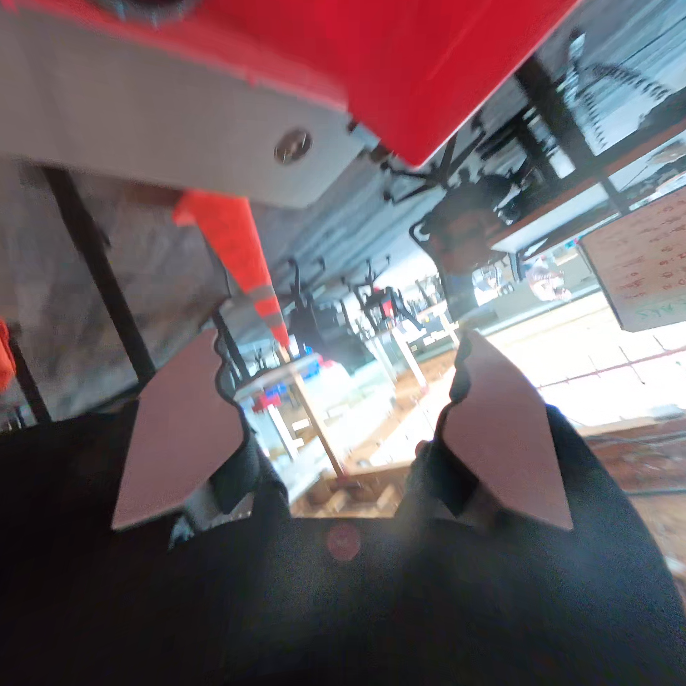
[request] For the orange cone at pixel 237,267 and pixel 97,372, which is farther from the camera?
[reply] pixel 97,372
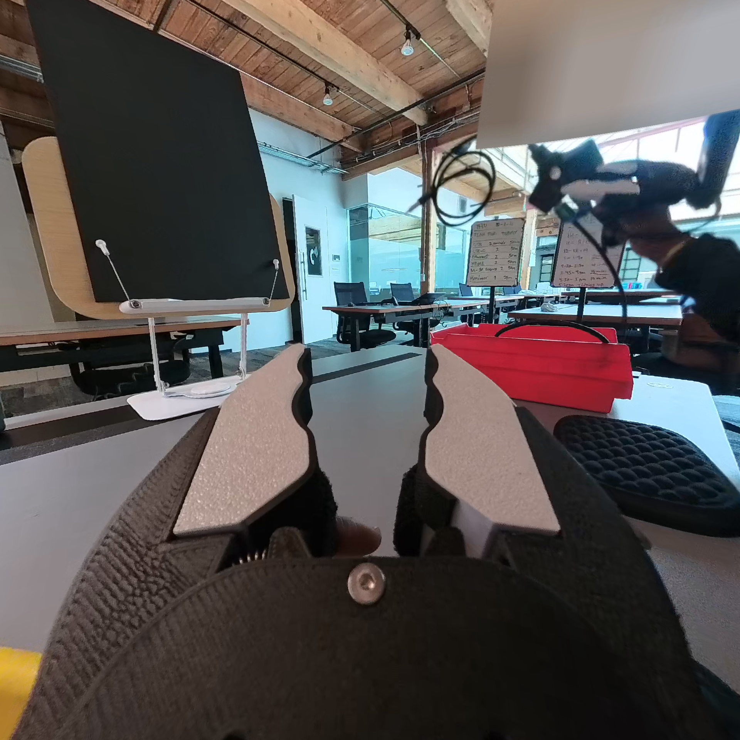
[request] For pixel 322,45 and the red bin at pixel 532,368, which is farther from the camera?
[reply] pixel 322,45
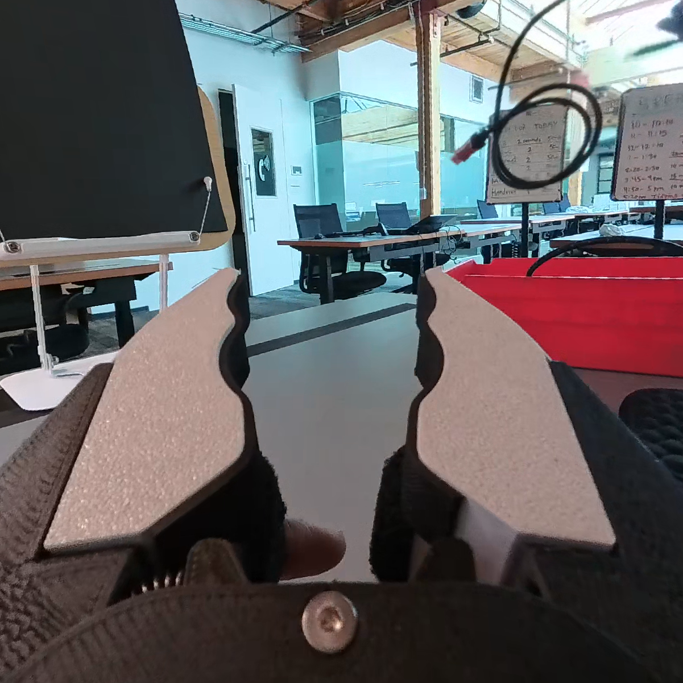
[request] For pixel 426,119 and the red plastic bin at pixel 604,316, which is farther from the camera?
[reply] pixel 426,119
